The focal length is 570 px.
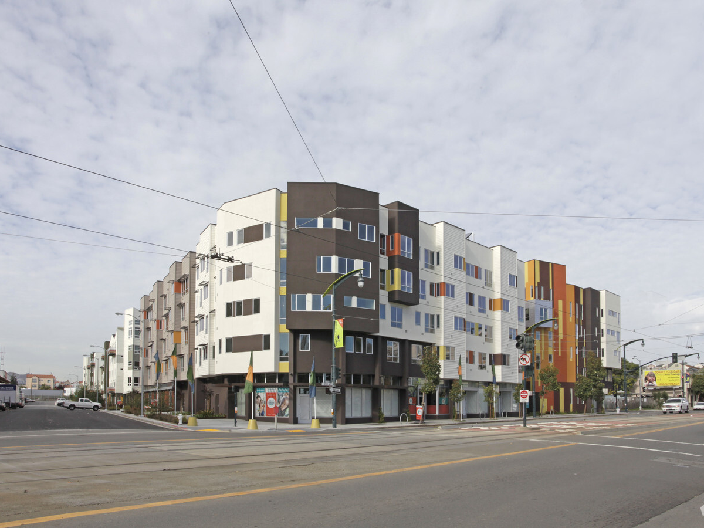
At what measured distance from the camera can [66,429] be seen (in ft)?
103

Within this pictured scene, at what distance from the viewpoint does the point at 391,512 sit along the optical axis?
8634 millimetres

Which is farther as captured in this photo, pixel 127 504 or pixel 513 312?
pixel 513 312

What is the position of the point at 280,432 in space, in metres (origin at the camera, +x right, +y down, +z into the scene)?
(-3.69, 8.66, 29.12)

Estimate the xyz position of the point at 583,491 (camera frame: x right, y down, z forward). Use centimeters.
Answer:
(439, 432, 1070)

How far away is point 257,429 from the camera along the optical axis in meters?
32.6

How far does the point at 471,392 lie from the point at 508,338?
28.1 feet

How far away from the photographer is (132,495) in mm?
9734

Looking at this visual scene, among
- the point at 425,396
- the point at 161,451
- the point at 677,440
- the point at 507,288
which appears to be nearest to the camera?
the point at 161,451

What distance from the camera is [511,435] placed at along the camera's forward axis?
25.1 meters

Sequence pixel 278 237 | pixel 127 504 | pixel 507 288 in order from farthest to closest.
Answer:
pixel 507 288, pixel 278 237, pixel 127 504

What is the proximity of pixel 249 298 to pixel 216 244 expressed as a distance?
27.6ft

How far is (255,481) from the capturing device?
11.2 m

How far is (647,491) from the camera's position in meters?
11.0

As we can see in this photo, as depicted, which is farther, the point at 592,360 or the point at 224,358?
the point at 592,360

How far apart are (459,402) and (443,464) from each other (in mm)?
41098

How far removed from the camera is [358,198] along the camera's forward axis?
44810mm

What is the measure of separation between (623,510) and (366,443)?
40.1 ft

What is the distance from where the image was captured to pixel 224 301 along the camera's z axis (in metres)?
47.6

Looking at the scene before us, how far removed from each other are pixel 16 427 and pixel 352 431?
20425 mm

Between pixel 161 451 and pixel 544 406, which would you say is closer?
pixel 161 451

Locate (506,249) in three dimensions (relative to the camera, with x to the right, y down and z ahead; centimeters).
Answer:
(1771, -164, 6476)

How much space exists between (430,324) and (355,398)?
455 inches
